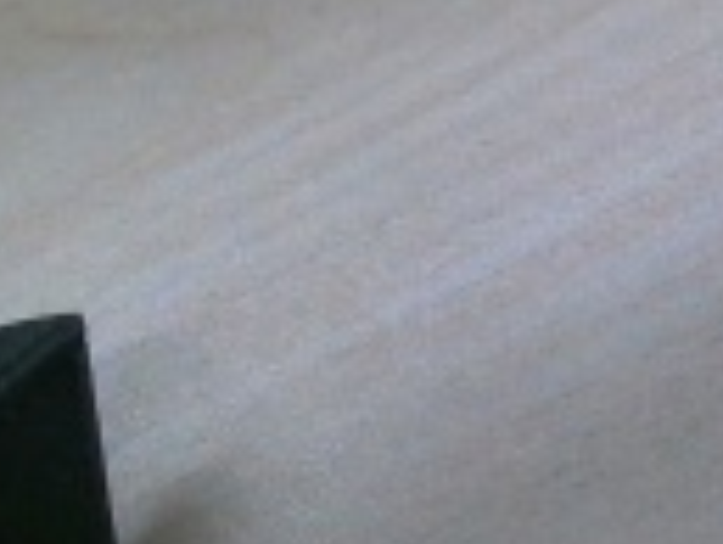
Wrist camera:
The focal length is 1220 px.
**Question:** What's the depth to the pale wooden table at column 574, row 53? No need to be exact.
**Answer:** 5 inches

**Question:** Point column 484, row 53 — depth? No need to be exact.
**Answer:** 5 inches

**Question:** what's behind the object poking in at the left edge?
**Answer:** A pale, streaky surface that looks like wood is behind it.

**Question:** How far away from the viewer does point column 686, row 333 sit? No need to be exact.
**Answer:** 4 inches

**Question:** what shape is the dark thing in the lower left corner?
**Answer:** blocky, with straight edges

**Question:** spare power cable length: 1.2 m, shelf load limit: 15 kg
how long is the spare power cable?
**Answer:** 1.2 m

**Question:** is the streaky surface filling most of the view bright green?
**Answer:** no, it's pale greyish

